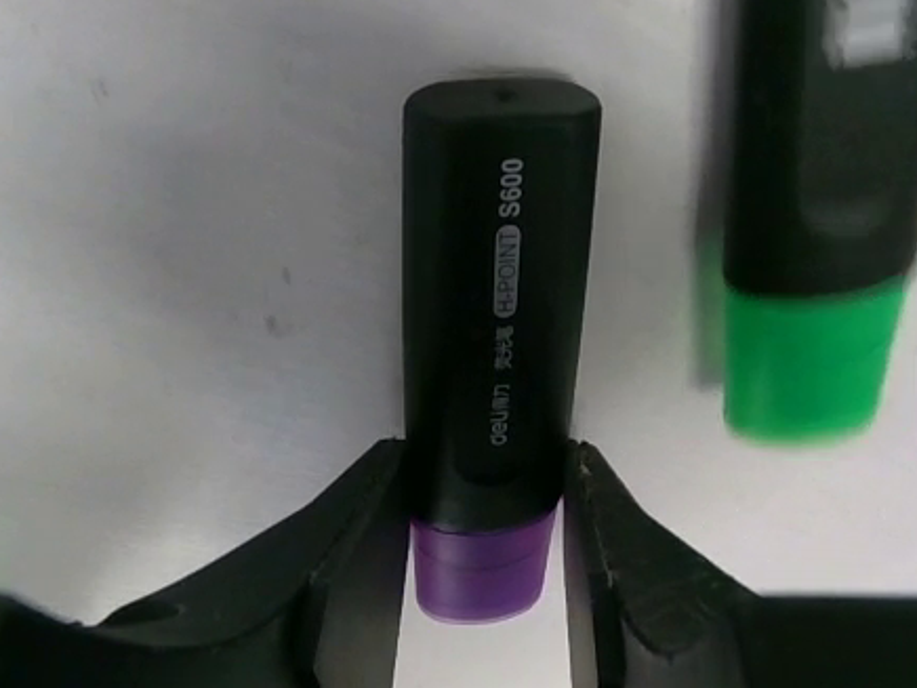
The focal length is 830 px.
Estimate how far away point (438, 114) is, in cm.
9.6
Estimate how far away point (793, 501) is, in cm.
17.7
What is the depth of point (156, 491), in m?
0.162
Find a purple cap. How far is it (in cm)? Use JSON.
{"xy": [486, 575], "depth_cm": 14.6}
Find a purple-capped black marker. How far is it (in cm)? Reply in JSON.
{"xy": [501, 150], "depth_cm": 9.8}
